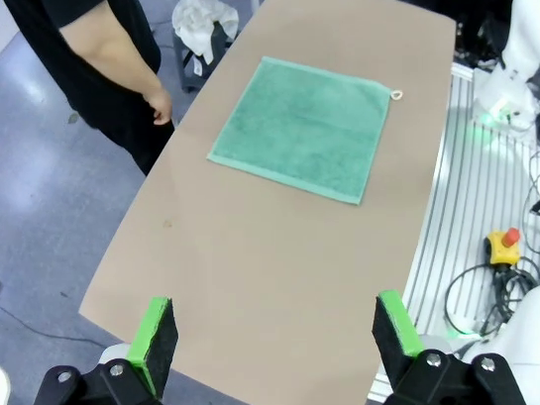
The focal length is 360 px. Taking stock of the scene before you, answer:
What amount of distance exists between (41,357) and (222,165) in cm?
154.0

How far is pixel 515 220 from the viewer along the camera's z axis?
0.83 m

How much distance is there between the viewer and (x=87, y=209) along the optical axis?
1.76 meters

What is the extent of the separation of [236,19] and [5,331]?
6.825 ft

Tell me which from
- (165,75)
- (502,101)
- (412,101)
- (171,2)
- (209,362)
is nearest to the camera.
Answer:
(209,362)

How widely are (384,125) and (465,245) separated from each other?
1.198 feet

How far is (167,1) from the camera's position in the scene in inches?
96.20

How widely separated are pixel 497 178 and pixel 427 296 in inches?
16.30

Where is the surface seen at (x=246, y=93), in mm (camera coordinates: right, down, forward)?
(-59, -268, 858)

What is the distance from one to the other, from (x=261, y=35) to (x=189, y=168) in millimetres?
460

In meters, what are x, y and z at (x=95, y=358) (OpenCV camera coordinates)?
(-0.830, 0.741, 1.461)

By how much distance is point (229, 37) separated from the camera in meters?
1.71

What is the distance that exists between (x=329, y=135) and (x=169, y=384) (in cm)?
126.5

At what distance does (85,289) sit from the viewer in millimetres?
1593

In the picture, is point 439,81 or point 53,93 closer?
point 439,81

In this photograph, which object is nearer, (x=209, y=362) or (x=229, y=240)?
(x=209, y=362)

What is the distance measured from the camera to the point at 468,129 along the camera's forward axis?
946mm

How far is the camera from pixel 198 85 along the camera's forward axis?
1.97 m

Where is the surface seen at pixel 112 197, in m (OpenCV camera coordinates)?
(-0.833, -0.027, 1.783)

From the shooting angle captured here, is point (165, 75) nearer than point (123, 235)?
No

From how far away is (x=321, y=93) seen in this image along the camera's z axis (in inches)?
33.29

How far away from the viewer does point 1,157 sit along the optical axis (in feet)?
6.51

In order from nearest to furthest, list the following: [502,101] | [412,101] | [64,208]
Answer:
1. [412,101]
2. [502,101]
3. [64,208]
